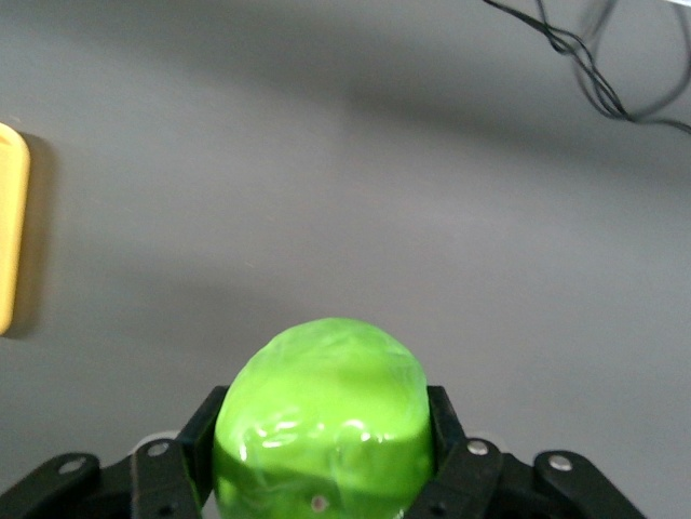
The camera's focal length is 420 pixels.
**Camera distance of the apple located at (322, 421)?
A: 5.5 cm B: 8.3 cm C: 3.6 cm D: 12.5 cm**
D: 12.5 cm

**What is the depth value of the spot at pixel (628, 489)?
A: 97.2 cm B: 169.2 cm C: 294.6 cm D: 55.8 cm**
D: 55.8 cm

**Who's closer to the camera, the spot at pixel (365, 402) or the spot at pixel (457, 124)?
A: the spot at pixel (457, 124) B: the spot at pixel (365, 402)**
B: the spot at pixel (365, 402)

**What distance is the spot at pixel (448, 240) from the camera at?
A: 29.1 cm B: 9.2 cm C: 16.4 cm D: 51.7 cm**
D: 51.7 cm

**Any idea how far the spot at pixel (529, 220) is from the apple located at (322, 421)?
A: 22.0 cm B: 96.5 cm C: 46.0 cm**
C: 46.0 cm

**What's the depth of the spot at pixel (216, 265) in this frame?
A: 52.8 cm B: 34.8 cm**
A: 52.8 cm

**how far is it the spot at pixel (628, 489) to the spot at pixel (366, 54)
A: 46.7 cm B: 65.9 cm C: 33.1 cm**
B: 65.9 cm

**Distance, the spot at pixel (365, 402) to the spot at pixel (448, 240)?
A: 24.2 cm B: 41.1 cm**
B: 41.1 cm

